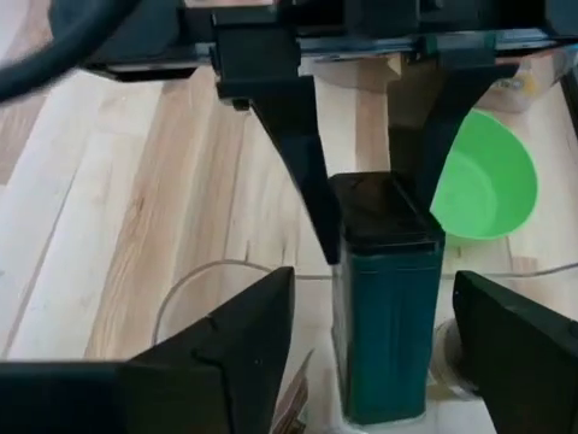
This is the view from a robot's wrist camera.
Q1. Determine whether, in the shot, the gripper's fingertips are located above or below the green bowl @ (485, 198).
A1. below

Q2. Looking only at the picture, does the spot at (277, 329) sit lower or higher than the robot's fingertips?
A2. lower

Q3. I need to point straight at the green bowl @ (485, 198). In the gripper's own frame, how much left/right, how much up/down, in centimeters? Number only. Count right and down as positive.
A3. +11.5, +4.6

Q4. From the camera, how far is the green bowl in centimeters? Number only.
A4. 33.8

